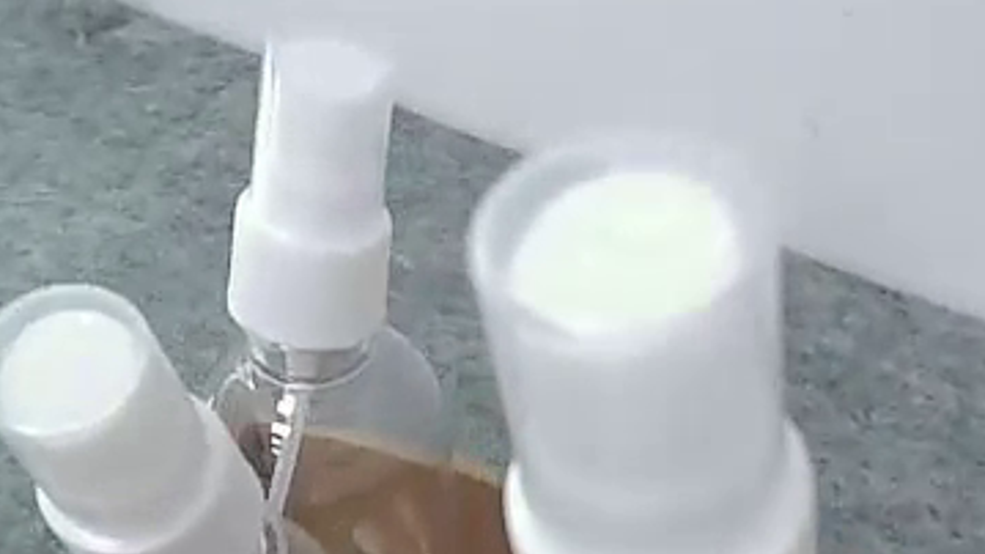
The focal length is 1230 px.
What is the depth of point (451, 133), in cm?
42.4
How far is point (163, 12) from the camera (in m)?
0.455
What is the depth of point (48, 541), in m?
0.293
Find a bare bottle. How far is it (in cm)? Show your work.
Position in the image: (333, 404)
Edges: (221, 376), (411, 344)
Size in the image = sqrt((411 - 221)^2 + (376 - 344)^2) = 193 px
Physical size: about 3.1 cm
Distance = focal length * physical size / size in the image = 1230 * 3.1 / 193 = 19.8 cm
